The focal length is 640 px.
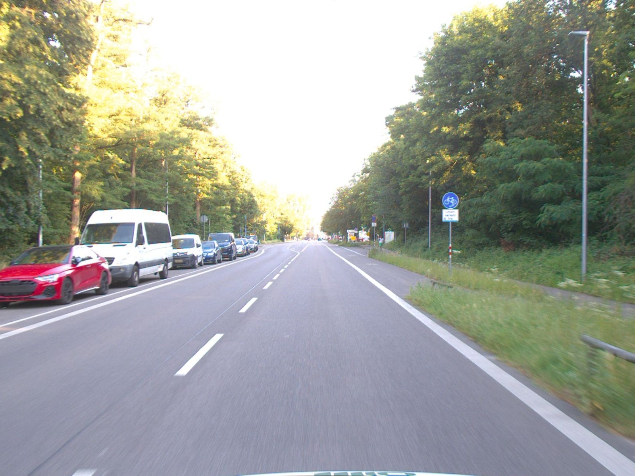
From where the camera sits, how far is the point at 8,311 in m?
14.2

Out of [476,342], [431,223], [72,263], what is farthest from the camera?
[431,223]

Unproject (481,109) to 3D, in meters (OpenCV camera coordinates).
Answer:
(10.60, -7.94, 41.21)

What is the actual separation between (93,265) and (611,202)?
21.6 metres

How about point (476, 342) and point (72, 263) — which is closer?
point (476, 342)

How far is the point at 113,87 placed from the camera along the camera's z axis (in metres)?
45.6

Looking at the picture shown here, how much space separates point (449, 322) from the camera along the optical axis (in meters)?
11.4

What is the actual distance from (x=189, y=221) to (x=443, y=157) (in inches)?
1701

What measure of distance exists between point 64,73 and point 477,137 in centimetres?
2594

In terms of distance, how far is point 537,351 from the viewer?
7.46 meters

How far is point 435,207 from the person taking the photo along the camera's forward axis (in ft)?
200

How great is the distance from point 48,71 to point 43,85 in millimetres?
555

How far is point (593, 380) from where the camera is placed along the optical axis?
560cm

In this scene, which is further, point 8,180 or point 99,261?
point 8,180

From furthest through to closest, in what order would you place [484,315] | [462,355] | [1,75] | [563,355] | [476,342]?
[1,75]
[484,315]
[476,342]
[462,355]
[563,355]

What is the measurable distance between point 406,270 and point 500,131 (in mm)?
13159

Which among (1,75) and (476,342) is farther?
(1,75)

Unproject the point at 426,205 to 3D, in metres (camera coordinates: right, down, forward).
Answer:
(10.61, -3.06, 62.25)

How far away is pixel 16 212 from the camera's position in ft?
88.0

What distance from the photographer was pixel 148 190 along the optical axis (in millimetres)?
49530

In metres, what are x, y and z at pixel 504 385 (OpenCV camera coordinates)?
(1.92, 1.44, 6.56)

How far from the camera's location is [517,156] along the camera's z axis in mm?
31847

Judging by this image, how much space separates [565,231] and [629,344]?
89.9 ft
